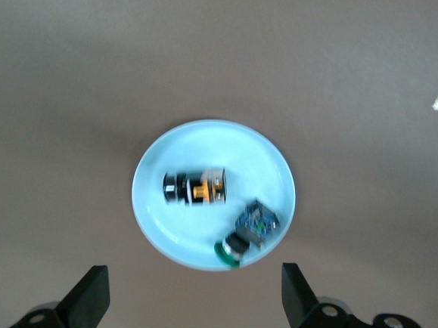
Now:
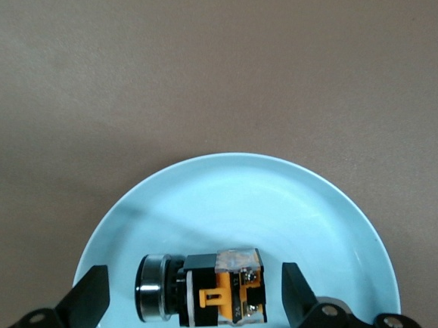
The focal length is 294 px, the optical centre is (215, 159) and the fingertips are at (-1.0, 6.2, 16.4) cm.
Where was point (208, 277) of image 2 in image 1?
[197, 182]
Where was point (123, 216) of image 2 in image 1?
[154, 151]
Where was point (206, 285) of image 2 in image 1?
[196, 185]
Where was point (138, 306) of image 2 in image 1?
[165, 195]
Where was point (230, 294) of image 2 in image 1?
[208, 190]
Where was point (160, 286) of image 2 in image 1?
[175, 186]
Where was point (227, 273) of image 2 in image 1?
[206, 181]
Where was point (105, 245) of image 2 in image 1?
[146, 166]
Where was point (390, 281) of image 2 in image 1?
[292, 185]
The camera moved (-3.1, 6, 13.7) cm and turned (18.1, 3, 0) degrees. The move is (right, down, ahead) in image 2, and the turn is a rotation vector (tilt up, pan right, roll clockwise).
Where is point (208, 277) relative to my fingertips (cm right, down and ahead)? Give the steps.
In image 1: (197, 182)
Lens distortion: small
Without the rotation = (197, 182) rotated by (-18.1, -3, 0) degrees = (179, 282)
Shift in x = 179 − 208 = -29 px
Pixels from centre = 179 − 215 = -36 px
Depth = (focal length × move right − pixels from centre × move ahead) ÷ shift = (294 × (-3.1) − (-36) × 13.7) ÷ (-29) = (-911.4 − (-493.2)) ÷ (-29) = -418.2 ÷ (-29) = 14.4 cm
Right of the camera = (x − centre x) × depth ÷ focal length = (208 − 215) × 14.4 ÷ 294 = -0.3 cm
Down from the camera = (y − centre y) × depth ÷ focal length = (277 − 159) × 14.4 ÷ 294 = 5.8 cm
From the fingertips = (right, down, depth) − fingertips = (-0.3, 5.8, 14.4) − (-1.0, 6.2, 16.4) = (0.7, -0.4, -2.0) cm
Would the fingertips close on that exact spot? yes
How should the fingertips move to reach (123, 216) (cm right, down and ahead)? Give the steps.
In image 1: (154, 151)
Lens distortion: small
Without the rotation = (154, 151) rotated by (-18.1, -3, 0) degrees = (135, 247)
Shift in y = 247 − 216 = 31 px
Pixels from centre = 247 − 159 = 88 px
Depth = (focal length × move down − pixels from centre × move ahead) ÷ shift = (294 × 6 − 88 × 13.7) ÷ 31 = (1764 − 1205.6) ÷ 31 = 558.4 ÷ 31 = 18.0 cm
Right of the camera = (x − centre x) × depth ÷ focal length = (123 − 215) × 18.0 ÷ 294 = -5.6 cm
Down from the camera = (y − centre y) × depth ÷ focal length = (216 − 159) × 18.0 ÷ 294 = 3.5 cm
From the fingertips = (right, down, depth) − fingertips = (-5.6, 3.5, 18.0) − (-1.0, 6.2, 16.4) = (-4.6, -2.7, 1.6) cm
Would the fingertips close on that exact spot? no
